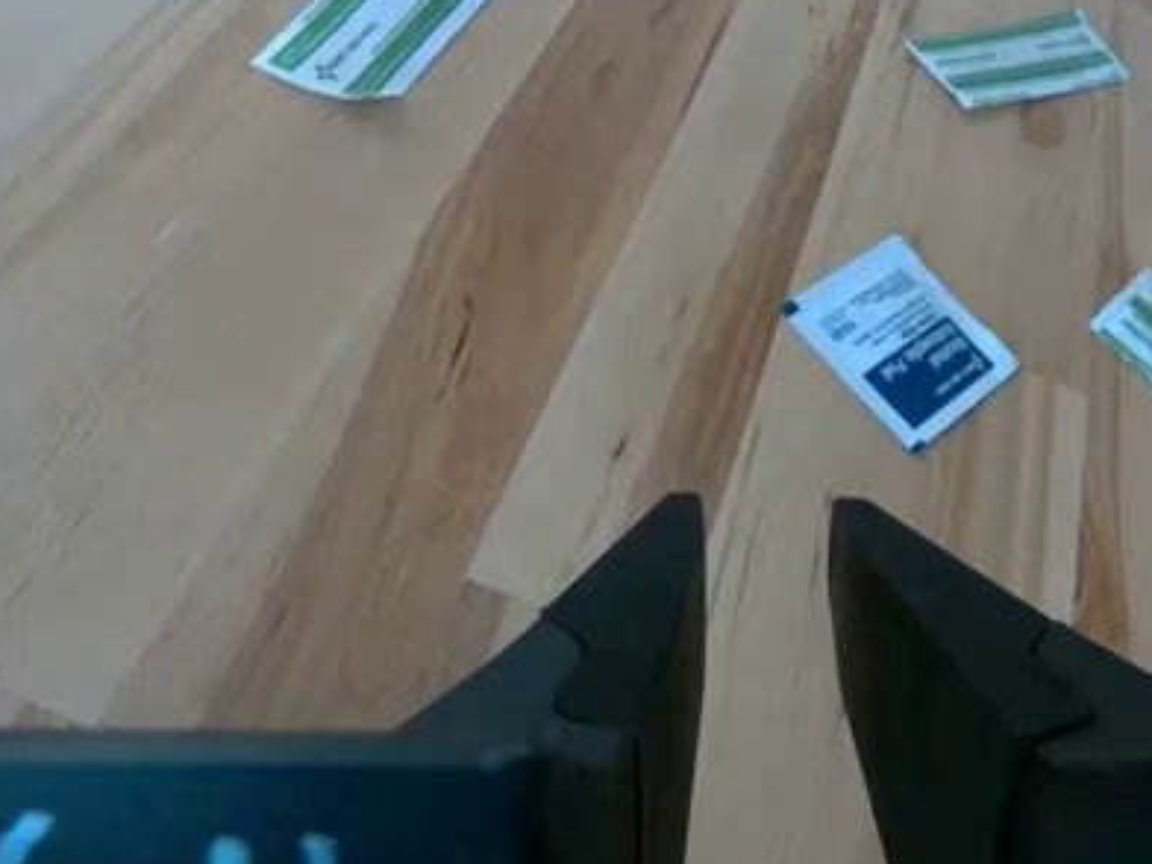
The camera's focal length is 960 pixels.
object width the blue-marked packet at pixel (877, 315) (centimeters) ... 5.0
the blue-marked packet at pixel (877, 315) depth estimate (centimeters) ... 25.3
